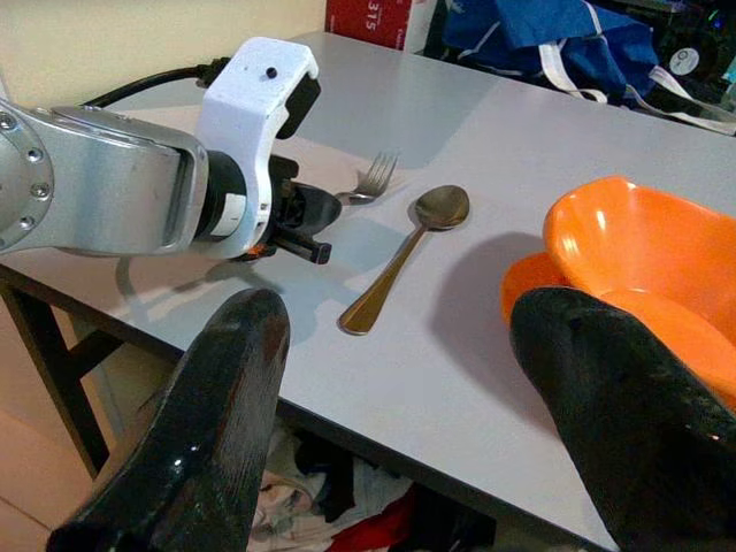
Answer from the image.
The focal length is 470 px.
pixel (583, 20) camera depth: 742 mm
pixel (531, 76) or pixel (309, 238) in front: pixel (309, 238)
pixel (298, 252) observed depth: 261 mm
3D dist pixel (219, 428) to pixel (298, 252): 204 mm
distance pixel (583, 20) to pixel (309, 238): 726 mm
